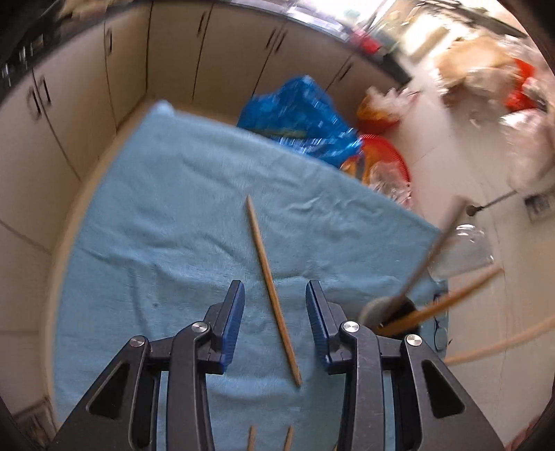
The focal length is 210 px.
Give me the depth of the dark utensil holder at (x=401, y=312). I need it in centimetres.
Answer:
~18 centimetres
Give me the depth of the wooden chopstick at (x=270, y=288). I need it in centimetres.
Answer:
~23 centimetres
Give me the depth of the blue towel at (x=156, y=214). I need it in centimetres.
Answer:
~21 centimetres
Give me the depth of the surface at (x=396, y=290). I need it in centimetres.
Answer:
~31 centimetres
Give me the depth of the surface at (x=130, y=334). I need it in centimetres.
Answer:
~16 centimetres
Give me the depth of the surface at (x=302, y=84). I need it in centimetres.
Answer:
~55 centimetres
